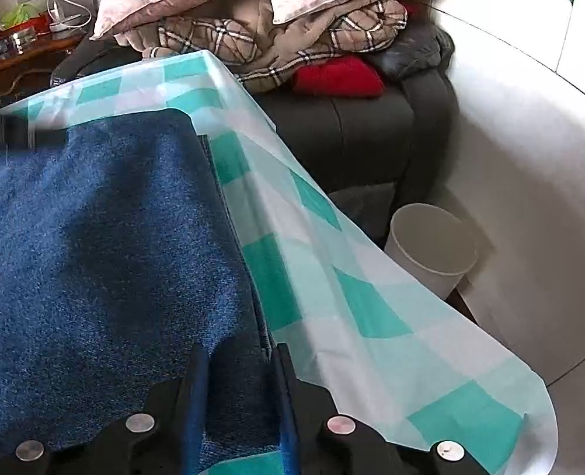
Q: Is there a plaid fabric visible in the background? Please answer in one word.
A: Yes
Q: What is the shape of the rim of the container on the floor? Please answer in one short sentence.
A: The rim of the container is round.
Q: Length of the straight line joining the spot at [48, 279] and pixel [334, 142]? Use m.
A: 0.643 m
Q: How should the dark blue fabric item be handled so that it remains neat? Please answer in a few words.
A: Grip it gently and avoid creasing.
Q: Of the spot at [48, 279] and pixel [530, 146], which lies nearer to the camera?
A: the spot at [48, 279]
